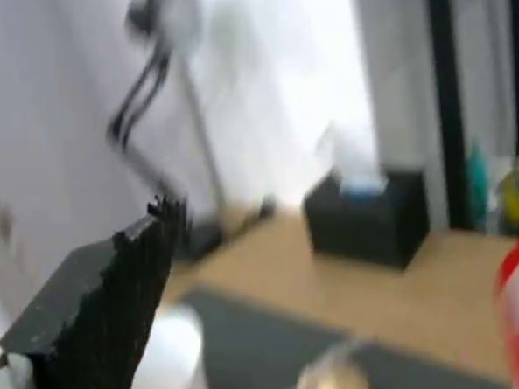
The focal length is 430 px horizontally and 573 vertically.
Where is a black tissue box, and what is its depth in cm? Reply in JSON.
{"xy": [382, 230], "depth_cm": 72.7}
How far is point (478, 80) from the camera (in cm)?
121.0
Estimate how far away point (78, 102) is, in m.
1.179
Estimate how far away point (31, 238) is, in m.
1.089
